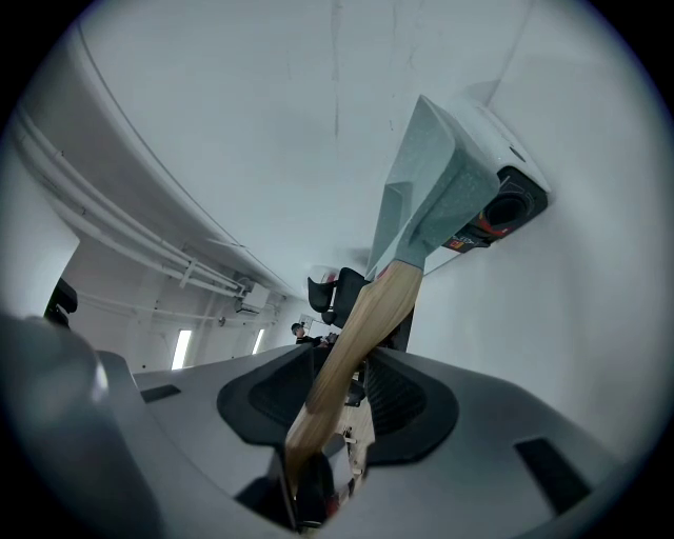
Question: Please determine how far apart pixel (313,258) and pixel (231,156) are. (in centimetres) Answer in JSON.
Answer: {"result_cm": 90}

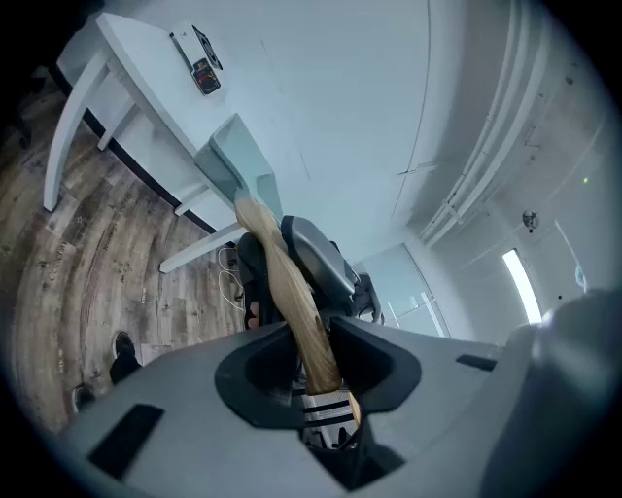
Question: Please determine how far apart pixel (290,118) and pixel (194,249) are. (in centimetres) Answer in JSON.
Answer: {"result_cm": 94}

